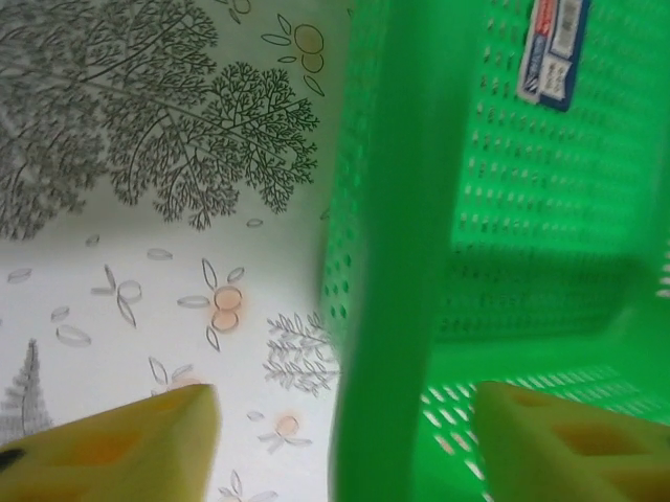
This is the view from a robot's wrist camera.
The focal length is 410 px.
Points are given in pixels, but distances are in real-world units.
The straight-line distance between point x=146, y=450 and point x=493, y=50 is 0.188 m.
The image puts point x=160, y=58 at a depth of 0.125 m.
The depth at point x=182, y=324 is 0.139 m.
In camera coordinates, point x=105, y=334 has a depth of 0.130 m.
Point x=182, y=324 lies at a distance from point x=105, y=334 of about 0.024 m.
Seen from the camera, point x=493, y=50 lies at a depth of 0.174 m.
